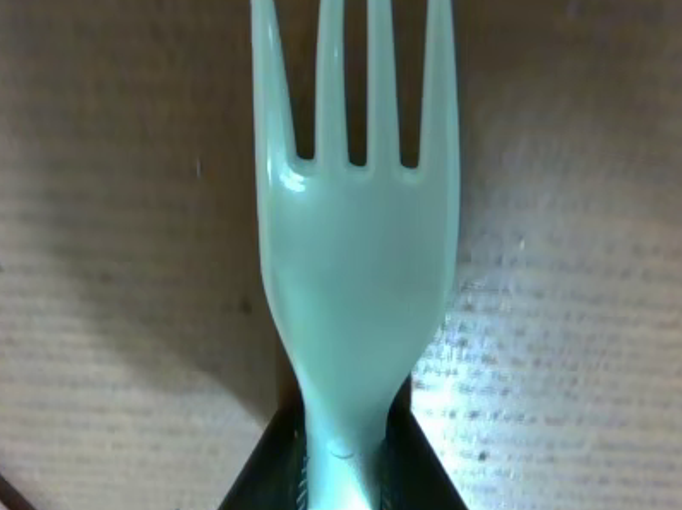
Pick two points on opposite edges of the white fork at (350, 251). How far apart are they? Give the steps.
Real size ~ 2.6 cm
Edges: (260, 254), (455, 248)
Size in pixels = sqrt((455 - 260)**2 + (254 - 248)**2) = 195 px
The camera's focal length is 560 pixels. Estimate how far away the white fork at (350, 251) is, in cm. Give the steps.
Distance from the camera = focal length * real size / size in pixels = 560 * 2.6 / 195 = 7.5 cm
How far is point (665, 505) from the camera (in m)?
0.10
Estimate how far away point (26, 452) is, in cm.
9.8
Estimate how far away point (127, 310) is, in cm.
8.3
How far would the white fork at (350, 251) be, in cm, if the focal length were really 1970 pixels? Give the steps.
Distance from the camera = focal length * real size / size in pixels = 1970 * 2.6 / 195 = 26.3 cm
